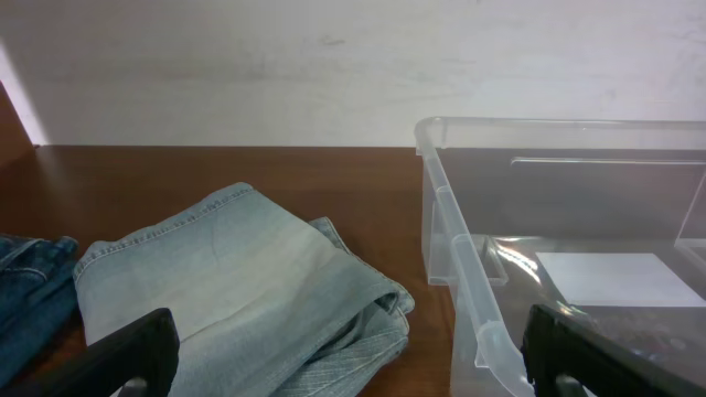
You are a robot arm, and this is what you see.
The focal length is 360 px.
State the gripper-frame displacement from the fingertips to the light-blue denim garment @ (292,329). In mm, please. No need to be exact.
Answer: To get to the light-blue denim garment @ (292,329): 41 millimeters left, 114 millimeters down and 109 millimeters forward.
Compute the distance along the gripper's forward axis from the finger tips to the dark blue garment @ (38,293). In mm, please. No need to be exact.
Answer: Around 146 millimeters forward.
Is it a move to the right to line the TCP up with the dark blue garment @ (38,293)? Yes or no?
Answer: No.
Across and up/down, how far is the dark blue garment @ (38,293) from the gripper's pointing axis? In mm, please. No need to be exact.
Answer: Aligning the claw with the dark blue garment @ (38,293) in the tool frame takes 249 millimeters left and 117 millimeters down.
